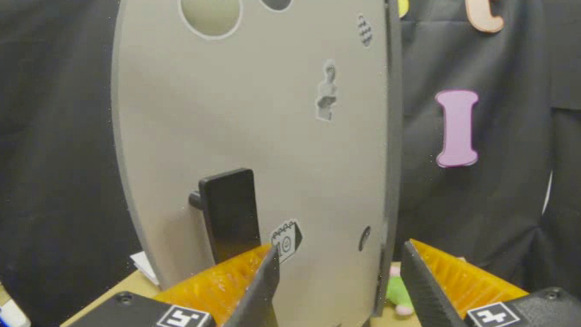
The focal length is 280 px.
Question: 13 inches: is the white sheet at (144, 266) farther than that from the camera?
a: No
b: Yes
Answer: b

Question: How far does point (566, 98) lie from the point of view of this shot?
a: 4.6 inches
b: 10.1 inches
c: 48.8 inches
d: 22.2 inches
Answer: d

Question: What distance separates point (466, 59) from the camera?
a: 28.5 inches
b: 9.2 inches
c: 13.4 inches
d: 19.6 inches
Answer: a

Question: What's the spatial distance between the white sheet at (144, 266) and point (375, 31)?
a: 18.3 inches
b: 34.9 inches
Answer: b

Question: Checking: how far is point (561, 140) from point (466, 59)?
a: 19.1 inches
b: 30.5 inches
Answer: a

